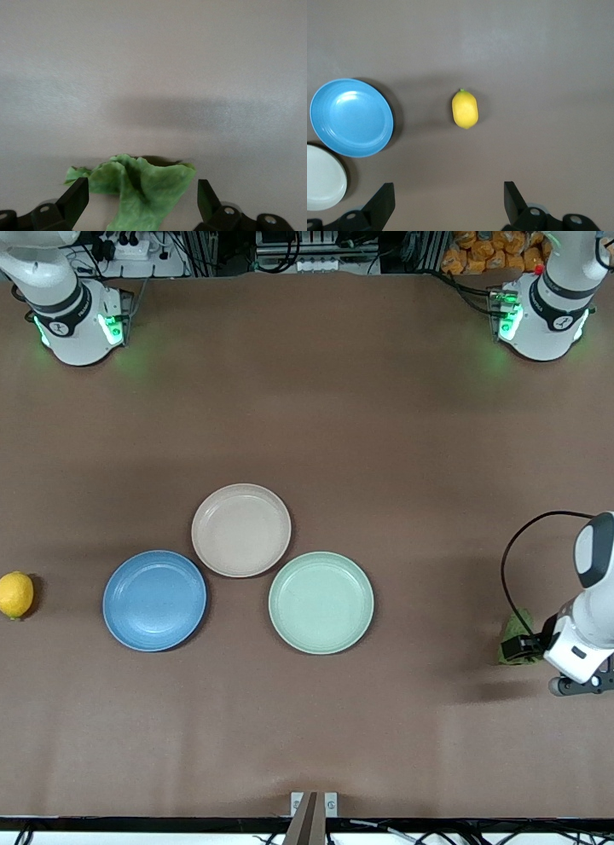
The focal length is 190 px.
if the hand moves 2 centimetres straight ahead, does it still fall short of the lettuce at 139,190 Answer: no
